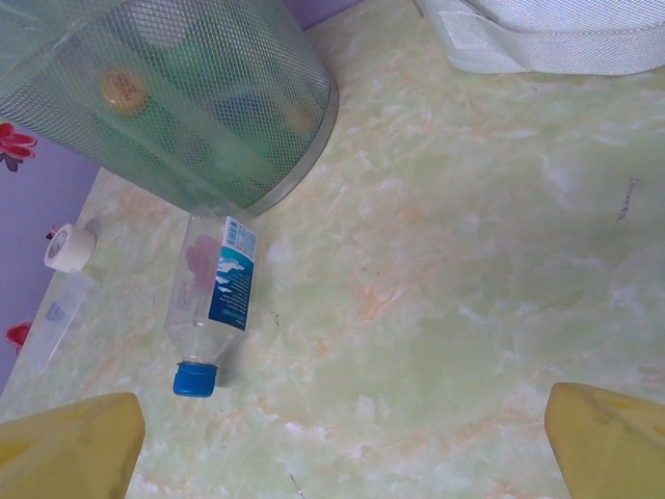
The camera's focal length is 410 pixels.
The Euclidean distance from the blue cap at (194, 378) to the tape roll at (70, 250) measures 38.3cm.
The estimated depth of the tape roll at (70, 250) from the camera is 56.1cm.
The width across the blue cap at (194, 378) works out to 2.9cm.
